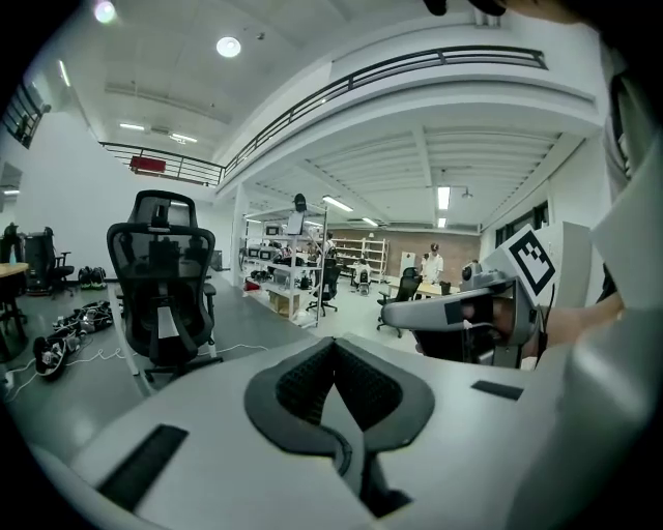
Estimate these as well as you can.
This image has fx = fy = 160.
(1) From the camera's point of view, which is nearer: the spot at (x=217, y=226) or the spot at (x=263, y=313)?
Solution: The spot at (x=263, y=313)
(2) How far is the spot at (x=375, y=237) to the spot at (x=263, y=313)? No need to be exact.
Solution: 5.1 meters
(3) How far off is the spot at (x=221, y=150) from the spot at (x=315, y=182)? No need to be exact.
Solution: 6.0 meters
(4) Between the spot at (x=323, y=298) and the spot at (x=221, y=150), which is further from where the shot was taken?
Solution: The spot at (x=221, y=150)
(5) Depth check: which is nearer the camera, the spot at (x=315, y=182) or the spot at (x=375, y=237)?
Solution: The spot at (x=315, y=182)
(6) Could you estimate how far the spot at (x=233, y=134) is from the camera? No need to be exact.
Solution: 4.5 meters
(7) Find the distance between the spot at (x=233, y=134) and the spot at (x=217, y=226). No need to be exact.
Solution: 3.8 meters
